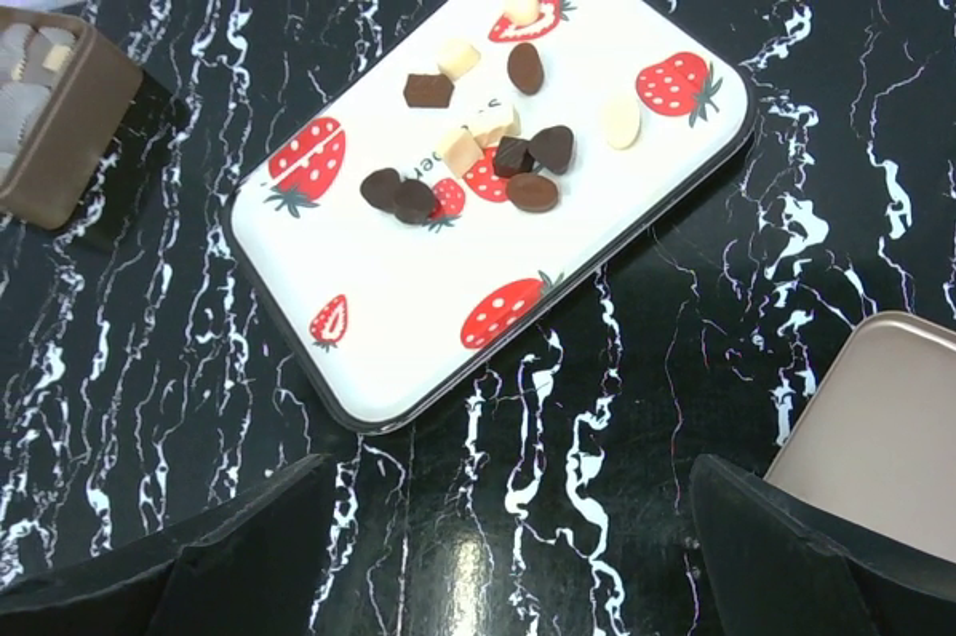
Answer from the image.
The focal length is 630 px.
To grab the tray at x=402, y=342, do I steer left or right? left
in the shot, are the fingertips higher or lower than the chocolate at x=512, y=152 lower
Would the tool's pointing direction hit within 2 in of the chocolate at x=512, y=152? no
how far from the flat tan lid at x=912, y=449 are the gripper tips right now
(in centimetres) 28.3 cm
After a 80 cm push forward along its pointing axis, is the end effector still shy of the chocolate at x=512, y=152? no
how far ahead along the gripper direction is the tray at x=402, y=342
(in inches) 8.9 in
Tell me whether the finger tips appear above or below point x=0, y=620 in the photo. above
